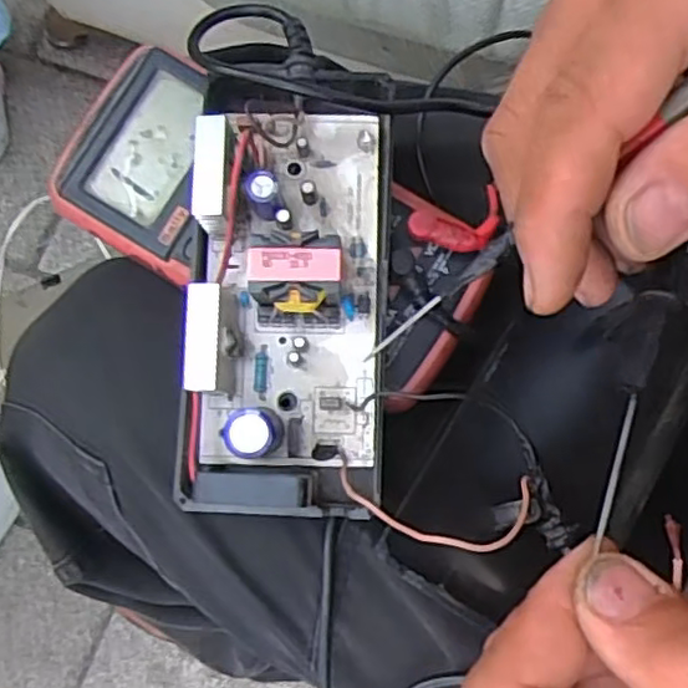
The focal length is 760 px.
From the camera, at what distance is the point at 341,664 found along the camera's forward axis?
30.2 cm

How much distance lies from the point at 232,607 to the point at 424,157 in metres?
0.215

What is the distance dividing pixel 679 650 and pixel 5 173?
0.881 meters

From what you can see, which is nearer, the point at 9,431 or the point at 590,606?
the point at 590,606

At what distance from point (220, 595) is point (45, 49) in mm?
807

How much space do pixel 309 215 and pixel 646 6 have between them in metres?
0.158

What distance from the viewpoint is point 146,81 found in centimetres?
32.8

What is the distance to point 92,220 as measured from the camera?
12.99 inches

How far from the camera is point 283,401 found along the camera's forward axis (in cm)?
30.1

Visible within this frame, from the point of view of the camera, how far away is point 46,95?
2.963ft

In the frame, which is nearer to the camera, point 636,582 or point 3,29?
point 636,582

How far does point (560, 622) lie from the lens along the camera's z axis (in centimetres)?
18.8

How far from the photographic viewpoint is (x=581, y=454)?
1.041 feet

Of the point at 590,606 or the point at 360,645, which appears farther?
the point at 360,645

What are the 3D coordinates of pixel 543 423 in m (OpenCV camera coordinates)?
(0.084, 0.033, 0.321)

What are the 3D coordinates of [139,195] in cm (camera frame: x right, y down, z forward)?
(-8.7, -6.4, 32.9)

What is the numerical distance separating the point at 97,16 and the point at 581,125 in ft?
2.501

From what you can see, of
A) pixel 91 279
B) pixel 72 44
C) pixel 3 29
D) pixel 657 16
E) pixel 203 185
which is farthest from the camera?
pixel 72 44

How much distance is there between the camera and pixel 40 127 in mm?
894

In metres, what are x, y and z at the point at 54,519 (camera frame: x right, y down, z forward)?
(-0.134, 0.081, 0.353)

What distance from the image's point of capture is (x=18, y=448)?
34.6cm

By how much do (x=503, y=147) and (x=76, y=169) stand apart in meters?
0.196

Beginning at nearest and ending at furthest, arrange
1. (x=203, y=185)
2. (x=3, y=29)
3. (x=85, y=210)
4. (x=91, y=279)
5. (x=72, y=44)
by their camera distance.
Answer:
(x=203, y=185)
(x=85, y=210)
(x=91, y=279)
(x=3, y=29)
(x=72, y=44)
